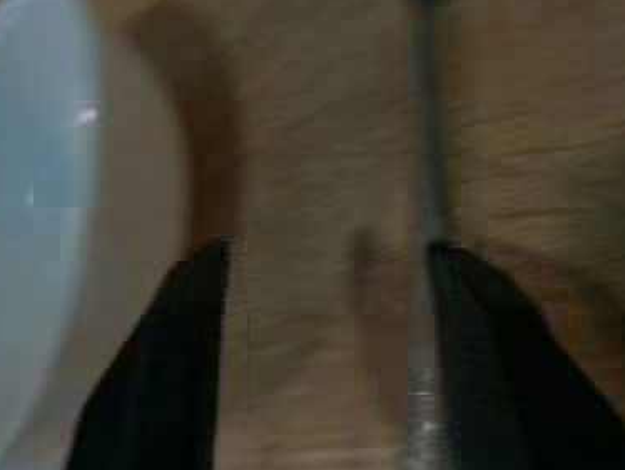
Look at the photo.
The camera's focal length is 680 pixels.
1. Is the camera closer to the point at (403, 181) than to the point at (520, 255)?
nope
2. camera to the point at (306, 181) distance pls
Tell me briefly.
From where the picture was taken, the point at (306, 181) is about 17.3cm away.
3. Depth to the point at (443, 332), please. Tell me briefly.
The range from the camera to the point at (443, 332) is 9.3cm.
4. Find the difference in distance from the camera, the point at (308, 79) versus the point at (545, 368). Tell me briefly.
The range offset of the point at (308, 79) beyond the point at (545, 368) is 9.9cm.
